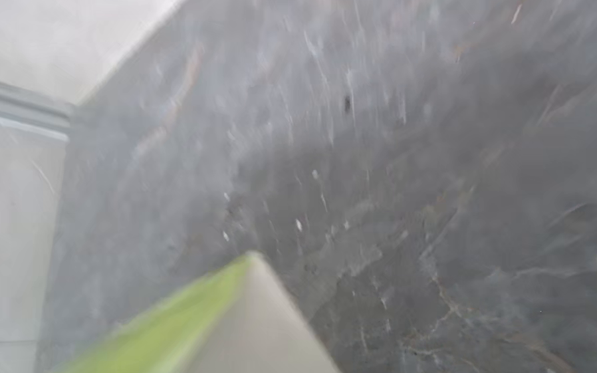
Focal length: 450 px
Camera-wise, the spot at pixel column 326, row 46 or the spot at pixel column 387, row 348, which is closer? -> the spot at pixel column 387, row 348
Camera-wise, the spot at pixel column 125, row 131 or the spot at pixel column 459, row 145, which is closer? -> the spot at pixel column 459, row 145
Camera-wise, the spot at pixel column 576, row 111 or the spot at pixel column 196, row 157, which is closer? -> the spot at pixel column 576, row 111
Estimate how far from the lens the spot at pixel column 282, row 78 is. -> 281 millimeters
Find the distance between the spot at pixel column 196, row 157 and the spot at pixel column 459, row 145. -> 226 millimeters
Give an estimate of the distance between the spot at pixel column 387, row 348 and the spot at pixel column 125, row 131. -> 376 millimeters
